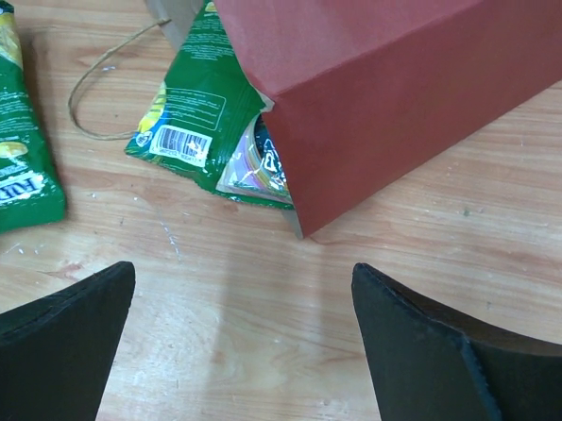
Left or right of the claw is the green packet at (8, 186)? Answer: Left
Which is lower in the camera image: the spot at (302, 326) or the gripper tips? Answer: The spot at (302, 326)
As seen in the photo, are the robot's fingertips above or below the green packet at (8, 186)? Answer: Below
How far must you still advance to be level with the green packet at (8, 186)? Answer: Around 3.4 inches
